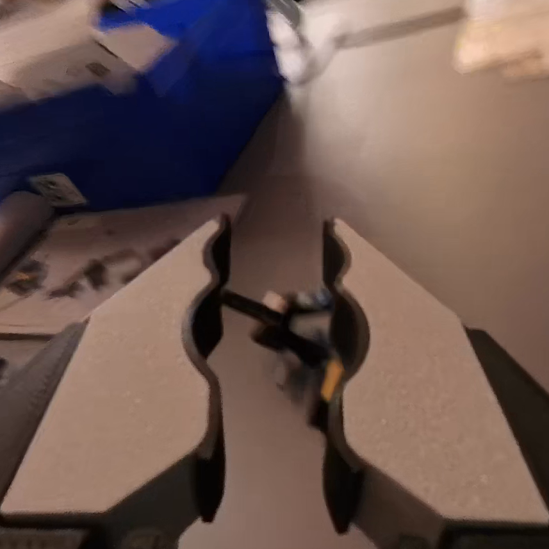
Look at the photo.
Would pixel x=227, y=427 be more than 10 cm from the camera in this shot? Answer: Yes.
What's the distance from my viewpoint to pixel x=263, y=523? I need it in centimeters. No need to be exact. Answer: It's roughly 18 cm from the lens.
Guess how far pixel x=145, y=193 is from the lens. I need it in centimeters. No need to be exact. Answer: Roughly 38 cm from the viewpoint.
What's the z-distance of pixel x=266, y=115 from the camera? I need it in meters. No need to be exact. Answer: Its depth is about 0.45 m.
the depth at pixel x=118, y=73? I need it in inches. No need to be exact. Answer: It's roughly 12 in from the lens.
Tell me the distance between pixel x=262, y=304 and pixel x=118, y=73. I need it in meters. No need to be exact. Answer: Best guess: 0.19 m.
